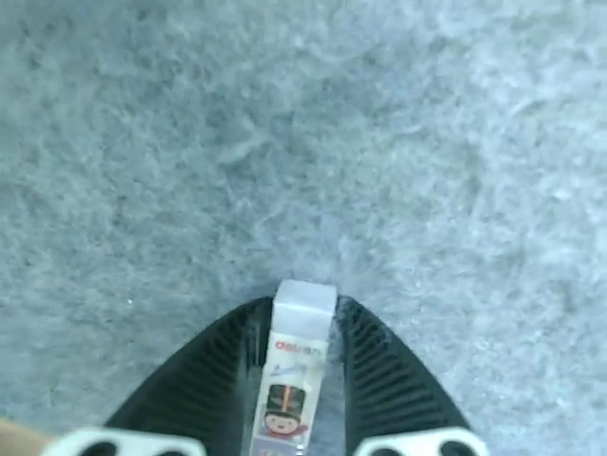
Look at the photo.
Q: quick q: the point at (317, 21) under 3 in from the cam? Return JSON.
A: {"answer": false}
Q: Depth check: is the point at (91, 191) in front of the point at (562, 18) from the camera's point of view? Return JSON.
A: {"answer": false}
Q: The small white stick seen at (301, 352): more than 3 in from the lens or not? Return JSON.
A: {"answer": true}
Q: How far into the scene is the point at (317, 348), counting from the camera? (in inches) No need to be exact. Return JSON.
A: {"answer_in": 4}
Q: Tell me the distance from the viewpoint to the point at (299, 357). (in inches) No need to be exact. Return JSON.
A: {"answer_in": 4}
